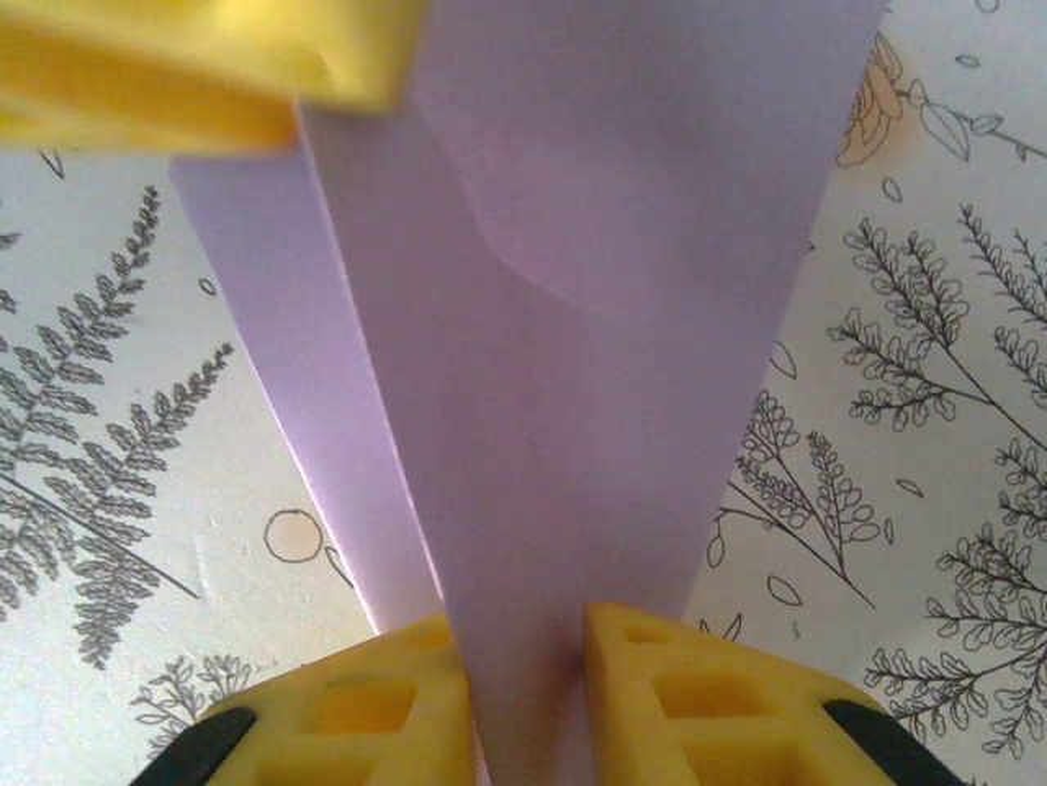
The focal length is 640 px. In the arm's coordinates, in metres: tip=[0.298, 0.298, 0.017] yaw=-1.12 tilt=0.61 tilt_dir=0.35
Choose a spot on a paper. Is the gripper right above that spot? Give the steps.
Paper: at (589, 328)
Where the gripper would land: (536, 636)
Gap right in the image: about 0.009 m
Gap up in the image: about 0.046 m
Image right, in the arm's axes = (cos(yaw), sin(yaw)) = (cos(-1.12), sin(-1.12)) = (0.436, -0.900)
Image up, in the arm's axes = (-sin(yaw), cos(yaw)) = (0.900, 0.436)
Move = gap right * image right + gap up * image up = 0.009 * (0.436, -0.900) + 0.046 * (0.900, 0.436) = (0.045, 0.012) m
Goal = tip + move = (0.298, 0.298) + (0.045, 0.012) = (0.343, 0.310) m
Distance to move = sqrt(0.045^2 + 0.012^2) = 0.047 m
Lined up (within 0.02 m)? 0.047 >= 0.02, so no
